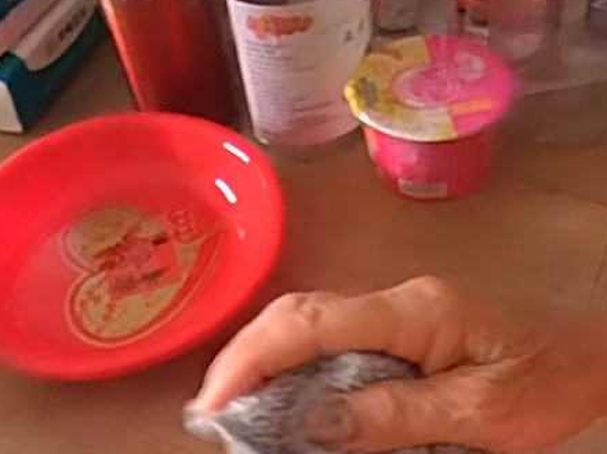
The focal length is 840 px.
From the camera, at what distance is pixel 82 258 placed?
519 millimetres

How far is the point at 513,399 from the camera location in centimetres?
26.2

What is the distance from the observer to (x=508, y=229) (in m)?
0.51

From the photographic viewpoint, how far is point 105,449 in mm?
442

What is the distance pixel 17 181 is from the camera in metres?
0.51

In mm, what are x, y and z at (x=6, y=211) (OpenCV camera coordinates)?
(-172, -9, 501)

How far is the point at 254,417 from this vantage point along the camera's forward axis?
0.26 m

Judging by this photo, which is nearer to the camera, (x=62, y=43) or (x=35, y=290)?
(x=35, y=290)

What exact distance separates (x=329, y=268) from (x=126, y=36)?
19.6 centimetres

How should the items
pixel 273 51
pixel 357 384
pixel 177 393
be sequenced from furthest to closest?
pixel 273 51
pixel 177 393
pixel 357 384

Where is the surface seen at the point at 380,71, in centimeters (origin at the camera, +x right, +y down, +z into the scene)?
(4.8, -9.8, 52.0)

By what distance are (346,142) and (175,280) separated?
0.464ft

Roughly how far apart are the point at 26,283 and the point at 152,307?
0.07 meters

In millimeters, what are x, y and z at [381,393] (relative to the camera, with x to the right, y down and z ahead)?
(25, 52, 264)

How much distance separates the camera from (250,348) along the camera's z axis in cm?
27.0

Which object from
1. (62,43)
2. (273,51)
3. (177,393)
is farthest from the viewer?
(62,43)

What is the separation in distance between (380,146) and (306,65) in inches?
2.64

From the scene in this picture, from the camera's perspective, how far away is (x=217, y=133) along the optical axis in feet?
1.77

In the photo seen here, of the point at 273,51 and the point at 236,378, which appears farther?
the point at 273,51

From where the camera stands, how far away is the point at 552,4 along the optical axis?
603 mm

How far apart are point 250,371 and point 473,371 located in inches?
2.80

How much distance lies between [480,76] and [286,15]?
12.4 cm

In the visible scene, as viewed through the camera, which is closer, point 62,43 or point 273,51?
point 273,51
